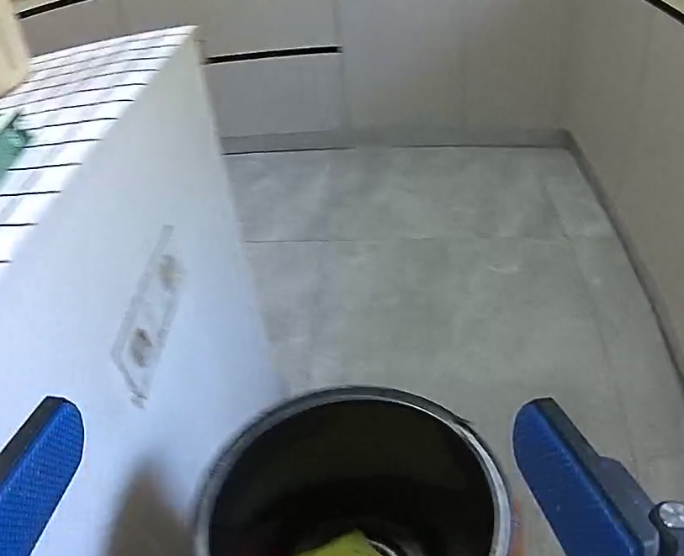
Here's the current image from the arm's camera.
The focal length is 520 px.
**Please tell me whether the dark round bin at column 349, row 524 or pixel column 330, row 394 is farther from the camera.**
dark round bin at column 349, row 524

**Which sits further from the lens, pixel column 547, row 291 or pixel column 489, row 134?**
pixel column 489, row 134

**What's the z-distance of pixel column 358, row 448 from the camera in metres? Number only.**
0.48

